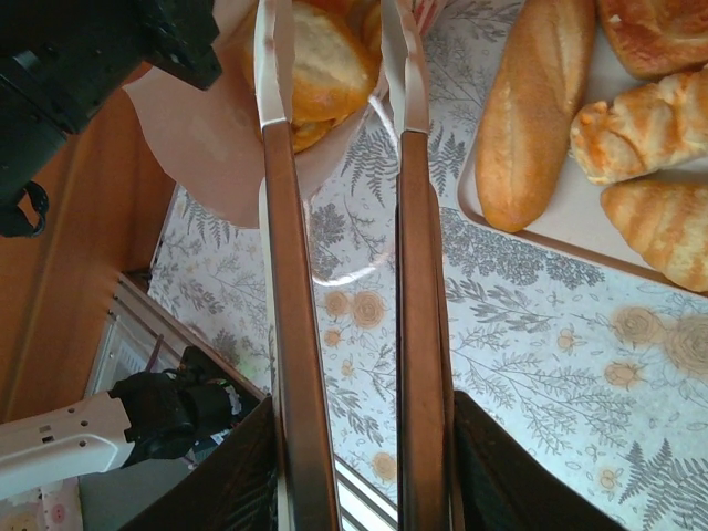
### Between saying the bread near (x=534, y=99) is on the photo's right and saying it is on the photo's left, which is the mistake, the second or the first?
the second

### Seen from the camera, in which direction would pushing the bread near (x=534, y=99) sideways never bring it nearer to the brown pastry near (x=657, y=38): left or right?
left

